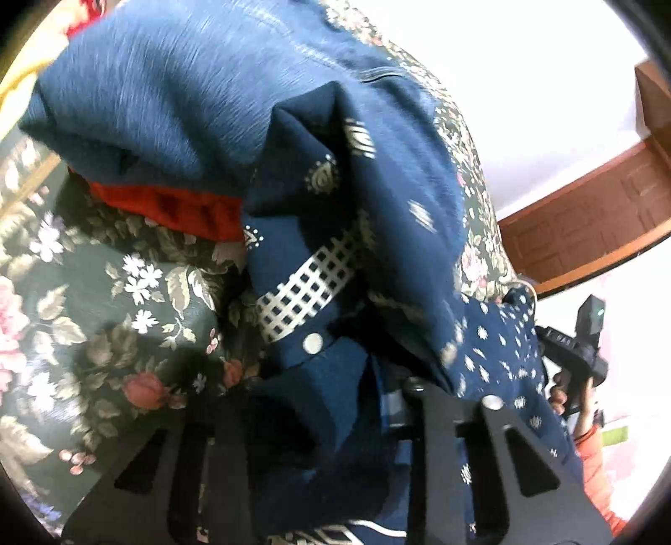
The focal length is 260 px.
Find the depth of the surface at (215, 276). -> 13.6 centimeters or so.
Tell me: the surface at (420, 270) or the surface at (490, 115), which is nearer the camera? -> The surface at (420, 270) sits closer.
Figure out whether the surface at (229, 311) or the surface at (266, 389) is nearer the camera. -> Closer: the surface at (266, 389)
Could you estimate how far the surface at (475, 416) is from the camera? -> Its depth is about 6.5 centimeters.
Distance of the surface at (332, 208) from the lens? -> 8.7 centimeters or so.
